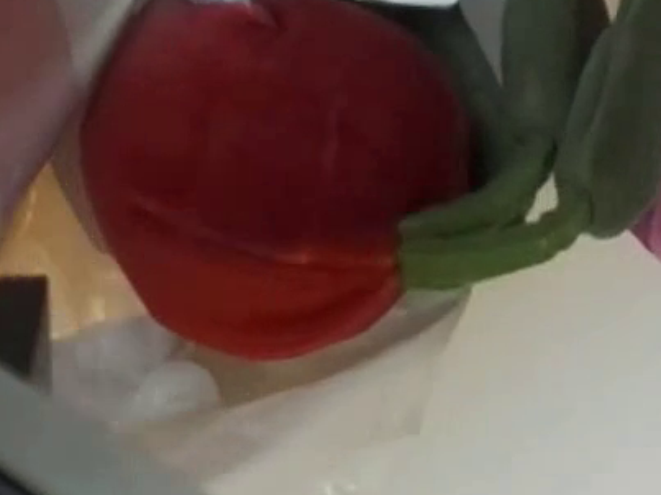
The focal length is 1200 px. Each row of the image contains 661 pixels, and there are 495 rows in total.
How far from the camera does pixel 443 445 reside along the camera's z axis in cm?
41.9

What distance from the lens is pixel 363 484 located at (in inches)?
15.75

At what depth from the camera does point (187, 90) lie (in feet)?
0.827

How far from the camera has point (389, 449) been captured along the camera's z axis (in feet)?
1.298

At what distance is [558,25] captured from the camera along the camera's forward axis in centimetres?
26.0

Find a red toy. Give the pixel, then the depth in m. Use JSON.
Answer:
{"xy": [276, 169], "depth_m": 0.251}

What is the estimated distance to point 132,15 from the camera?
0.876 ft
